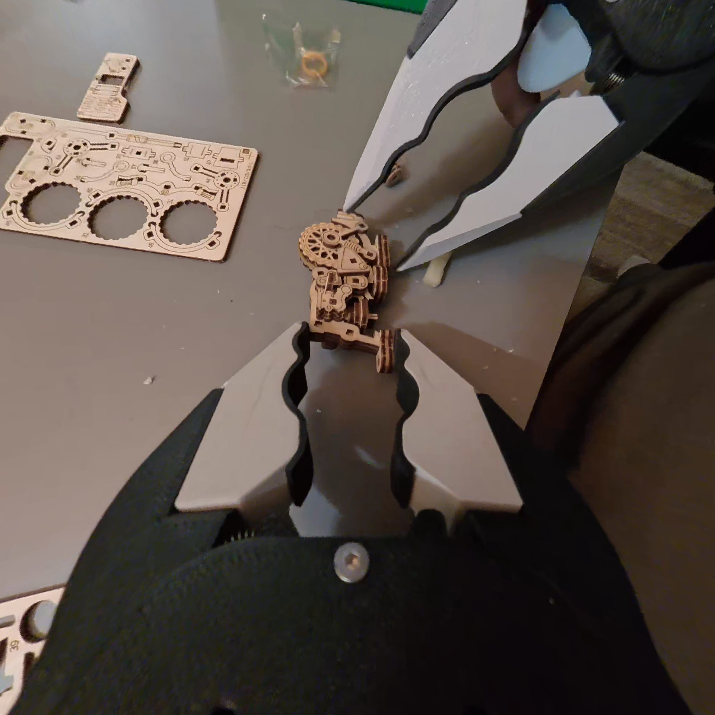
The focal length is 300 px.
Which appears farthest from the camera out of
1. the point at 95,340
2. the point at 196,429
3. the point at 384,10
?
the point at 384,10

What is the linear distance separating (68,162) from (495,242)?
27.7 cm

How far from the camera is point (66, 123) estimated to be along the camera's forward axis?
20.0 cm

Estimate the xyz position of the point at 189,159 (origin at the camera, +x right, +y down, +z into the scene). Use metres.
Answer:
(-0.110, -0.130, 0.198)

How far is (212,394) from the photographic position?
3.60 inches

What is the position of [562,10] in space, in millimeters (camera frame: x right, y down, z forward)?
(77, -131, 113)

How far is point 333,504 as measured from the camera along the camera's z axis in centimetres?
14.2

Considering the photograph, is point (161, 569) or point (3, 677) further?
point (3, 677)

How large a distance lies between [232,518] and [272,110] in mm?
267

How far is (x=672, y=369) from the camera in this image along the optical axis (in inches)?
5.64

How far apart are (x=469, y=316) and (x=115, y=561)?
175 mm

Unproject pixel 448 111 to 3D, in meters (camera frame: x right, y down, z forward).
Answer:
(0.069, -0.188, 0.229)

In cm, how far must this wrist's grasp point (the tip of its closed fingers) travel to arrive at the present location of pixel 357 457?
6.4

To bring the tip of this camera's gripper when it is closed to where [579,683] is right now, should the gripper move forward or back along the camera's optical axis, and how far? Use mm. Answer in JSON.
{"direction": "back", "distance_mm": 114}

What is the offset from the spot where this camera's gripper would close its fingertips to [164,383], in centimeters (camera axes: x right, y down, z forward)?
(-9.9, 2.8, 0.2)

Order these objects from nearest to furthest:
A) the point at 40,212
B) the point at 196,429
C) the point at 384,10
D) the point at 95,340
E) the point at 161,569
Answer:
the point at 161,569, the point at 196,429, the point at 95,340, the point at 40,212, the point at 384,10

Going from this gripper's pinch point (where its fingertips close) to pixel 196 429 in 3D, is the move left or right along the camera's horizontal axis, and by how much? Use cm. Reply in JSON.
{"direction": "left", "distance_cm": 4.3}

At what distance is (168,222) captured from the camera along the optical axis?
0.605 feet

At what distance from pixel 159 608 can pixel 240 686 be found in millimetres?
17

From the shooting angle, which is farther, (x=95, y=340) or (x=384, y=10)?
(x=384, y=10)

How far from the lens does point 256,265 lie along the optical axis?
179mm

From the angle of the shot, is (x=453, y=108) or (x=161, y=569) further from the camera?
(x=453, y=108)

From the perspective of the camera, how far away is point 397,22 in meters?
0.259

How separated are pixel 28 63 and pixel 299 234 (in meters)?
0.247

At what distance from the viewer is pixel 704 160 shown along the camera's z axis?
0.679 feet

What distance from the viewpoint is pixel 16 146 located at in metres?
0.194

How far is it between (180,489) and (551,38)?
202mm
